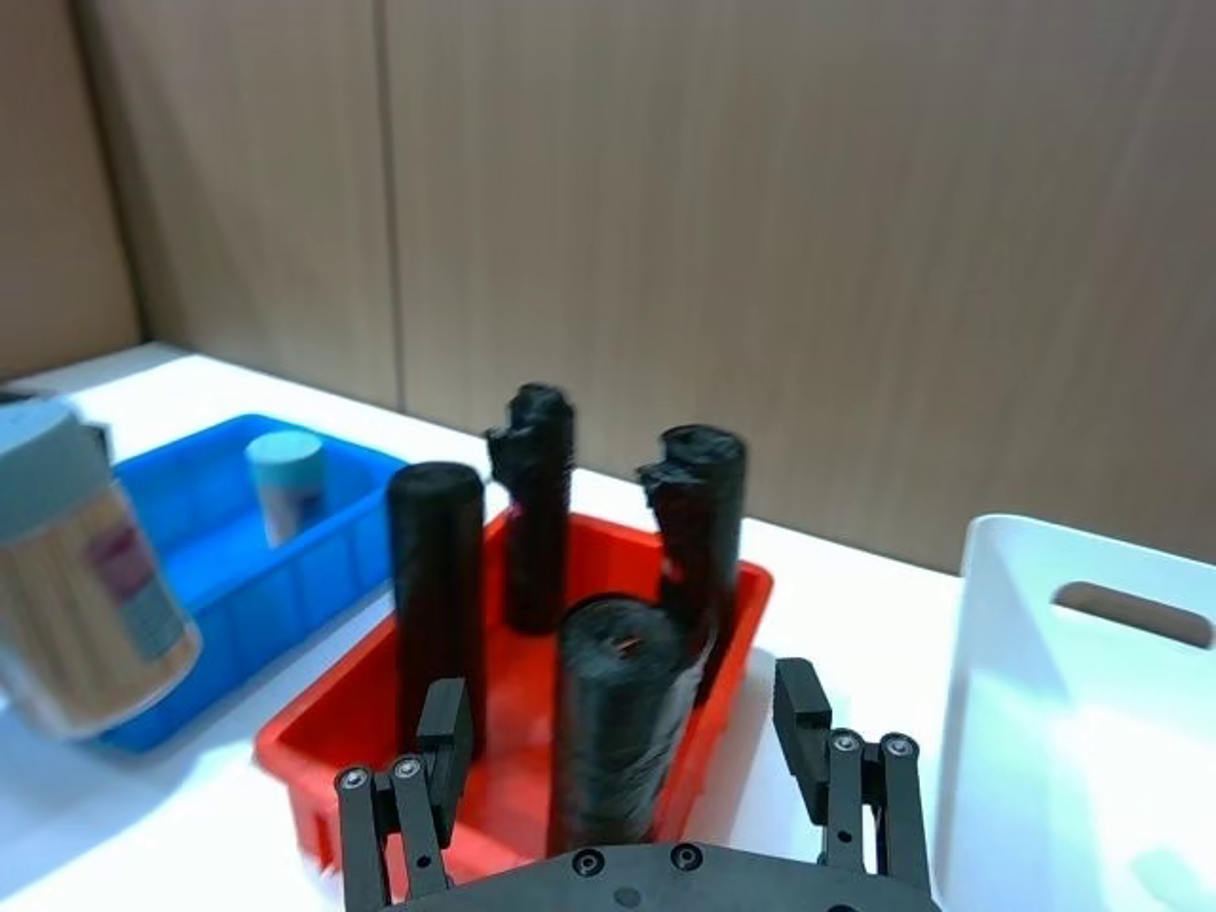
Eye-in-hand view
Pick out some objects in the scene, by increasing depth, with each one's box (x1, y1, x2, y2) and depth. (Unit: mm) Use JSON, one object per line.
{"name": "small bottle", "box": [0, 401, 201, 737], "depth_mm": 191}
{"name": "black plastic roll", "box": [549, 593, 699, 855], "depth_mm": 227}
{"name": "black plastic roll", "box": [388, 462, 486, 756], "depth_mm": 317}
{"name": "red plastic bin", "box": [255, 515, 771, 897], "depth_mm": 350}
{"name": "black plastic roll", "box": [638, 424, 747, 703], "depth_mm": 376}
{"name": "white plastic bin", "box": [933, 515, 1216, 912], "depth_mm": 414}
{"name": "black plastic roll", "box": [486, 384, 574, 633], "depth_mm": 423}
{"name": "small bottle", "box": [245, 429, 325, 547], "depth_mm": 497}
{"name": "blue plastic bin", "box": [101, 414, 405, 752], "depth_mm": 551}

